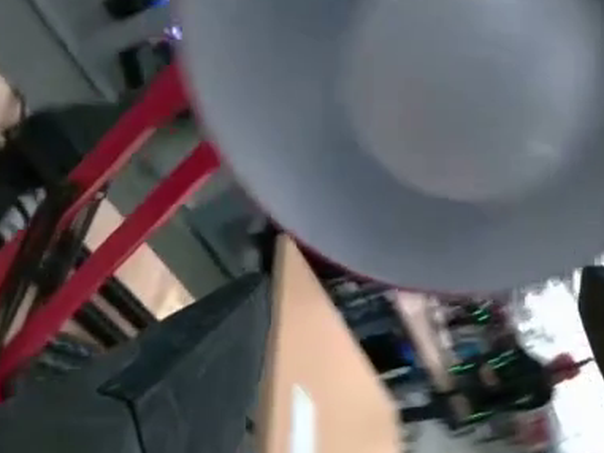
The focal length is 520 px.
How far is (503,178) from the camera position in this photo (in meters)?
0.135

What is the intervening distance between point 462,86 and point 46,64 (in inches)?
73.69

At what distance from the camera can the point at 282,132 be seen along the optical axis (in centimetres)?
14.4

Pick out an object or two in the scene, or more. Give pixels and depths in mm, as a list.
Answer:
- white rounded lightbulb [476,60]: 128 mm

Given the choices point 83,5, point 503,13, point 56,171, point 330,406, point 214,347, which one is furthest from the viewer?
point 83,5

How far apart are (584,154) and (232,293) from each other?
9.6 cm

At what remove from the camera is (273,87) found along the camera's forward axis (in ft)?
0.460

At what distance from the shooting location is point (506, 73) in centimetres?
12.7

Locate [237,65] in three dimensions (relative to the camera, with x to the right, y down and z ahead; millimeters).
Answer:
(-17, -42, 136)

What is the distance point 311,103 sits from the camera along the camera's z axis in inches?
5.66

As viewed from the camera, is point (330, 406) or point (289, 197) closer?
point (289, 197)

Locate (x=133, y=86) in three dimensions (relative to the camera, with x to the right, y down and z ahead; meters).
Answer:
(-0.629, -0.536, 2.028)

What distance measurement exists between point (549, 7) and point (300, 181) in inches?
3.13

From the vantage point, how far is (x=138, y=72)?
6.693 feet

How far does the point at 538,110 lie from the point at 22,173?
501 millimetres

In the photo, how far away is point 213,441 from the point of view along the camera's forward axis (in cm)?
8.9

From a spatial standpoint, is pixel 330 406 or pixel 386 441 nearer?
pixel 330 406

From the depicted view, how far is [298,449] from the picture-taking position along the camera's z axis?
0.862m
